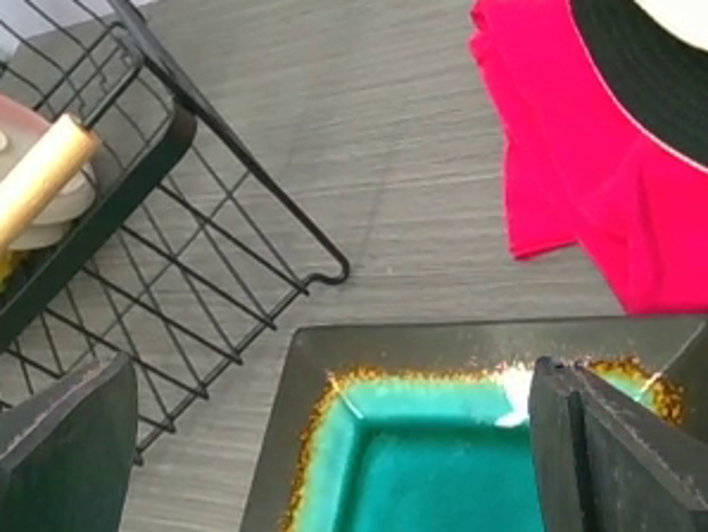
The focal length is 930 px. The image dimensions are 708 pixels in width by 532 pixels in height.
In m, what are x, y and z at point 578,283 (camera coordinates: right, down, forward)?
(0.104, 0.008, 0.433)

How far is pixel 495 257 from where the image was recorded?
0.467 meters

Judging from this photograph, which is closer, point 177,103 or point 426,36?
point 177,103

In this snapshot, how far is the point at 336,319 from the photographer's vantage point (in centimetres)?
50.6

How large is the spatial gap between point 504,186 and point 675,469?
39.3 centimetres

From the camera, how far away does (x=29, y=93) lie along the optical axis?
82.9cm

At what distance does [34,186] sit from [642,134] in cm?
26.1

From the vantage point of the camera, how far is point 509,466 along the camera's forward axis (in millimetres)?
380

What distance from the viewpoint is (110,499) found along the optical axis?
0.135 m

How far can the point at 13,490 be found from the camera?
0.098 m

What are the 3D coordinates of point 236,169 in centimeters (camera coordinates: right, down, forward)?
(-7.7, -6.3, 61.4)

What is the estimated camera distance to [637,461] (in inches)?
4.09

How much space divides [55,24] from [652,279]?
639 millimetres

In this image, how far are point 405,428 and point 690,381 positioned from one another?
128mm

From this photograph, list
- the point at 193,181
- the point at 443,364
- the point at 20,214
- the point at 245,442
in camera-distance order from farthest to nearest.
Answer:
the point at 193,181, the point at 245,442, the point at 443,364, the point at 20,214

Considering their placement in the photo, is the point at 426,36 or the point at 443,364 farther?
the point at 426,36

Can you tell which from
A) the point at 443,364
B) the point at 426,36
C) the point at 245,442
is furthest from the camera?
the point at 426,36

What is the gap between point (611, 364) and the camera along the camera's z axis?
1.192 ft

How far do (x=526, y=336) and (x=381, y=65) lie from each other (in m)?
0.256

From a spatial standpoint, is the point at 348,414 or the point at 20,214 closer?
the point at 20,214

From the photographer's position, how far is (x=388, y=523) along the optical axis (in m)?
0.399

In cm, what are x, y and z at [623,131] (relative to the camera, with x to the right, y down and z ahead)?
(12.4, -6.2, 42.9)

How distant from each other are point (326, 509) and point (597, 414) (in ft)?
1.012
